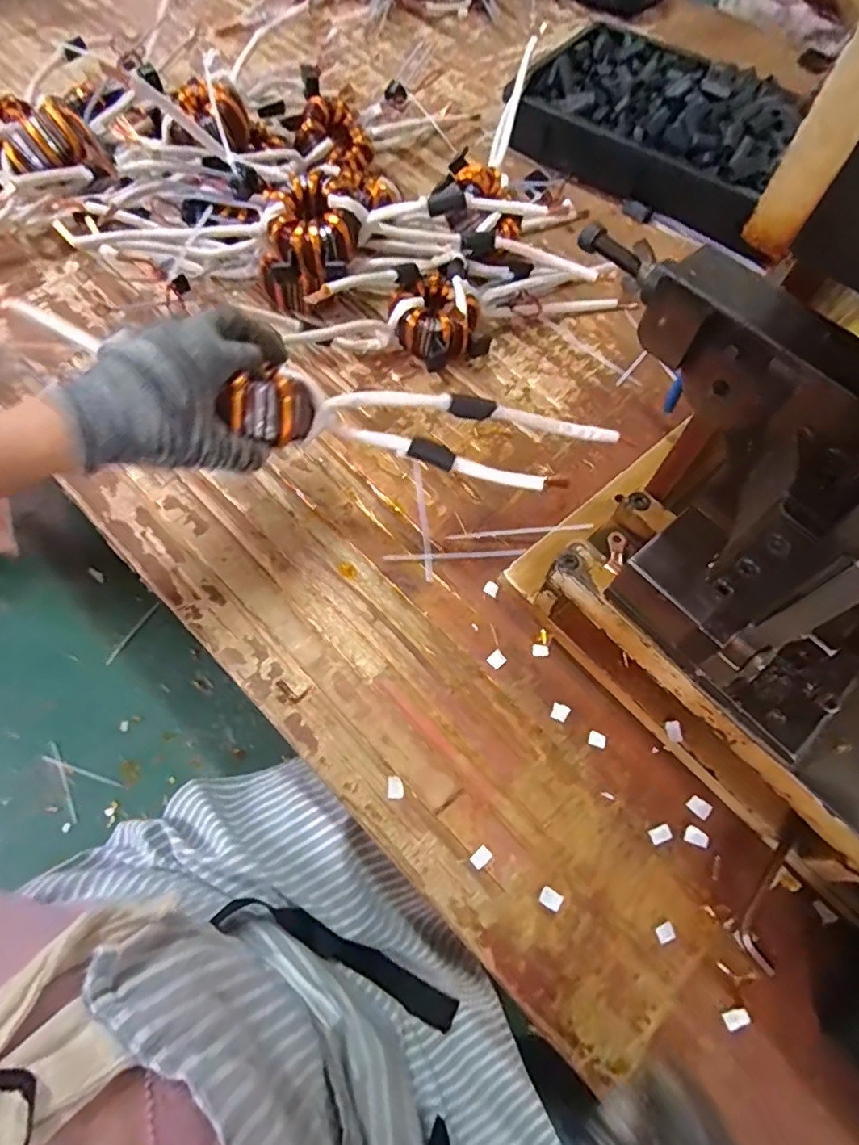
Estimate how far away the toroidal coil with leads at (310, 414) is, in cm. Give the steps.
Opposite edges: (232, 381), (615, 444)
Physical span ≈ 26.0 cm
Span in the image = √((615 − 232)² + (444 − 381)²) = 388 px
Focal length ≈ 570 px
Depth = focal length × physical span / span in the image = 570 × 26.0 / 388 = 38.2 cm
